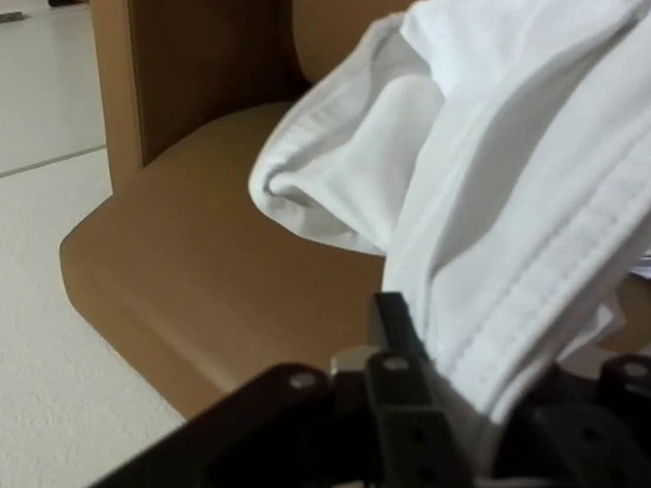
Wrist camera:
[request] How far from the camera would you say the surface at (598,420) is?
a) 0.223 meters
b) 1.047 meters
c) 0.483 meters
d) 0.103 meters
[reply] d
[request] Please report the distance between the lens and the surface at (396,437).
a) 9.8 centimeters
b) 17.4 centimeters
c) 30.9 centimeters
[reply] a
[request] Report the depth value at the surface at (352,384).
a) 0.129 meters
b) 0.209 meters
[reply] a
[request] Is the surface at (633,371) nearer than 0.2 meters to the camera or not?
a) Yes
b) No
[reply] a
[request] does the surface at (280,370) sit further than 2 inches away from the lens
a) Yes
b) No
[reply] a
